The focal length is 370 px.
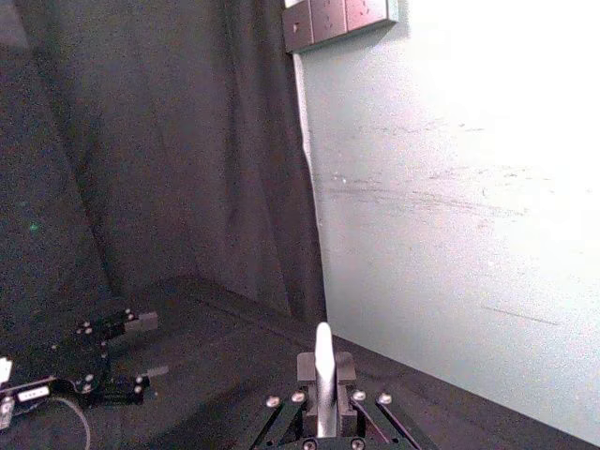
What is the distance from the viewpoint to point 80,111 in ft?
2.280

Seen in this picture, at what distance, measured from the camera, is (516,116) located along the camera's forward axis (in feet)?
1.889

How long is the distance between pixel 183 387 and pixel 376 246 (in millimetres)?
510

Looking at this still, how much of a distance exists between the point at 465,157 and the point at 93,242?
0.744 meters

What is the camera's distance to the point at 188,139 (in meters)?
0.809

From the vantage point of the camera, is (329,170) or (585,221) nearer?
(585,221)

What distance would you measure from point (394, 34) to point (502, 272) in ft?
1.561

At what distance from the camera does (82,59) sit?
2.224 feet

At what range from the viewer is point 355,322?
94.1 centimetres

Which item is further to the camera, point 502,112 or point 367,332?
point 367,332

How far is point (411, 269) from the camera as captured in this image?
2.576ft

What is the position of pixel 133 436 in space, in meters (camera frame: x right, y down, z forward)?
(-0.184, 0.234, 0.406)

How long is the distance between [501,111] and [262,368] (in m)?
0.539

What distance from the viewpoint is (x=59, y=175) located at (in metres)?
0.693

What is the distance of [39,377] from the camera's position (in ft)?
1.075

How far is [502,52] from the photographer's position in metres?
0.565

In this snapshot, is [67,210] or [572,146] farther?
[67,210]

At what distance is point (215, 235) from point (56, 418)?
49.8cm

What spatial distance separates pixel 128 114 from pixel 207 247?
33.6cm

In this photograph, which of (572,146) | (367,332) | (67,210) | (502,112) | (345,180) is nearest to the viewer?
(572,146)

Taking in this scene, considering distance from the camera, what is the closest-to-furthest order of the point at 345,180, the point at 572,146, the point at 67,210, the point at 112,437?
1. the point at 112,437
2. the point at 572,146
3. the point at 67,210
4. the point at 345,180

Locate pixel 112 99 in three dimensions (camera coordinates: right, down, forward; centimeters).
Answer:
(-36.8, -24.8, 72.3)

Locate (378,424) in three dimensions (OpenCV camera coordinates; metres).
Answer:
(0.026, 0.065, 0.120)
